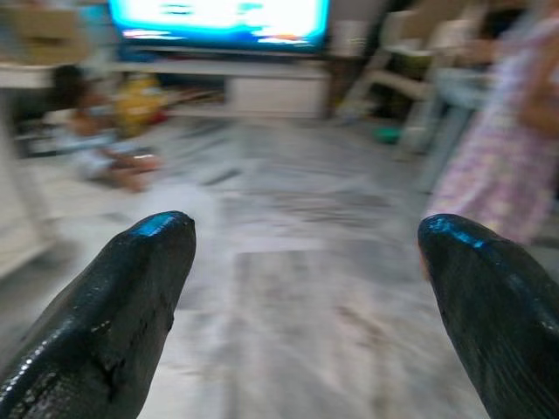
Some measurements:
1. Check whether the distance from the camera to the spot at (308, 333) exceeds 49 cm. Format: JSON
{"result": true}
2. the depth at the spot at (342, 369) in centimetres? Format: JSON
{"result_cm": 91.9}
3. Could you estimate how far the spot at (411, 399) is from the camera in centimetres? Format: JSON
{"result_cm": 87.3}
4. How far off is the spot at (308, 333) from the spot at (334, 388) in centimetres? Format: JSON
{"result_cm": 16.0}
